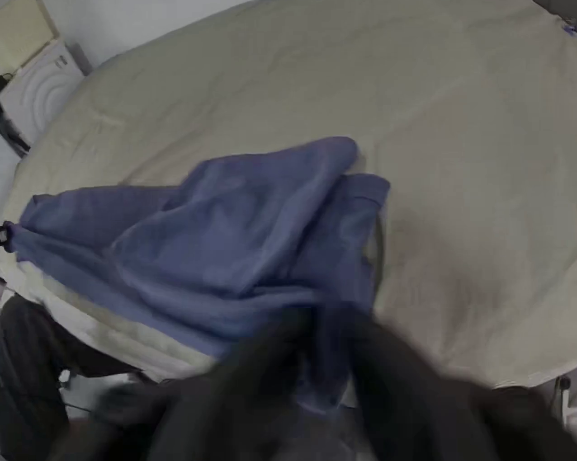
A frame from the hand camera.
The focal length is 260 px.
| closer: the spot at pixel 227,106 or the spot at pixel 351,1 | spot at pixel 227,106 |
| distance camera to the spot at pixel 275,30 (millimeters) | 441 |
| the spot at pixel 179,8 to the spot at pixel 503,43 depth separation (millimeters) | 612 |
| the spot at pixel 343,105 rearward offset from the spot at pixel 465,197 (millimeters) | 84 |
